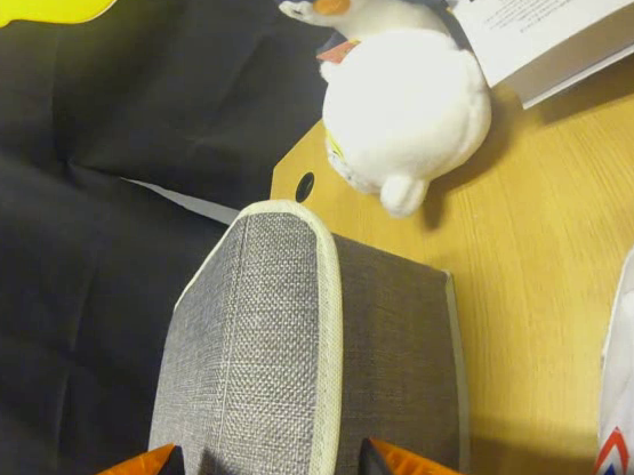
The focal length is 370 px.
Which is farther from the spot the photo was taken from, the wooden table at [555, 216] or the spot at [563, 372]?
the wooden table at [555, 216]

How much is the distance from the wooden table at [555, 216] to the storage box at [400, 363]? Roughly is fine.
6 inches

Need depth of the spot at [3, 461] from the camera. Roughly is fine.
19 inches

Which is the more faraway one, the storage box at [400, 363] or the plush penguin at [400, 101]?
the plush penguin

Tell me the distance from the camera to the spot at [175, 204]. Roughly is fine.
40 inches

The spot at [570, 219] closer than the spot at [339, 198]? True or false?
true

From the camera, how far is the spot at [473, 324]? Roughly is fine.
10 inches

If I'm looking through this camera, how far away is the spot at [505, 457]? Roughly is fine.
7 inches

